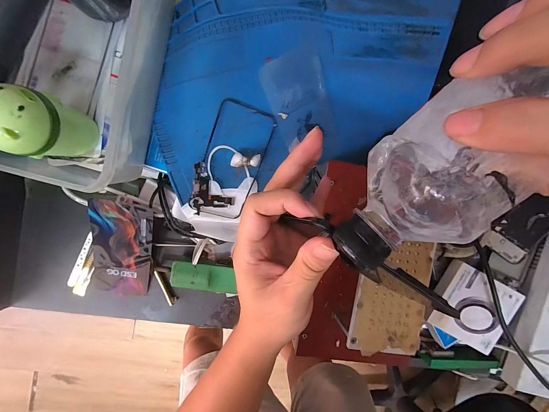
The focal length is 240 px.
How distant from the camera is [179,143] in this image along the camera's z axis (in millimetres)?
302

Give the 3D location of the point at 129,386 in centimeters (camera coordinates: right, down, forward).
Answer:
(-73.0, 90.8, 122.4)

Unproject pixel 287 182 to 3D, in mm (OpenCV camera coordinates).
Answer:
(11, -19, 197)

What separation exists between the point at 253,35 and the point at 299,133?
12.5cm

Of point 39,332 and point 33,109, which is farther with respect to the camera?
point 39,332

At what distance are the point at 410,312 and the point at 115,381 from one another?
5.044 feet

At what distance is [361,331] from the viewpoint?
0.881 feet

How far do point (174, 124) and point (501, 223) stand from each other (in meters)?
0.489

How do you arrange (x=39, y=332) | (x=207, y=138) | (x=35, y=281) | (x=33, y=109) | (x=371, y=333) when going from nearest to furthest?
(x=33, y=109)
(x=371, y=333)
(x=207, y=138)
(x=35, y=281)
(x=39, y=332)

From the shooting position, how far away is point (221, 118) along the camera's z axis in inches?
11.87

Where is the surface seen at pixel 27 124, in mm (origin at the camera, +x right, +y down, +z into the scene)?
(-192, -64, 189)

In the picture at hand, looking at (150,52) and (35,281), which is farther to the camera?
(35,281)

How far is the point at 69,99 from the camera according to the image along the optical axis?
263 millimetres

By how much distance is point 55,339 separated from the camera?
1.167 meters

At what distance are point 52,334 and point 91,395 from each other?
13.93 inches

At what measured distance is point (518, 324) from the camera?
1.224ft

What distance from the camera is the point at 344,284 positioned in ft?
1.050

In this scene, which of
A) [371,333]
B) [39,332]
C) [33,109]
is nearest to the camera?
[33,109]

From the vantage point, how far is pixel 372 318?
0.881 feet

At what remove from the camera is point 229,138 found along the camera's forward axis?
0.316m

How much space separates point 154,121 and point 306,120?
0.193 meters

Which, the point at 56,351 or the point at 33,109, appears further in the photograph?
the point at 56,351

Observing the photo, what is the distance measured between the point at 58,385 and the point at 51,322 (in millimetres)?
301
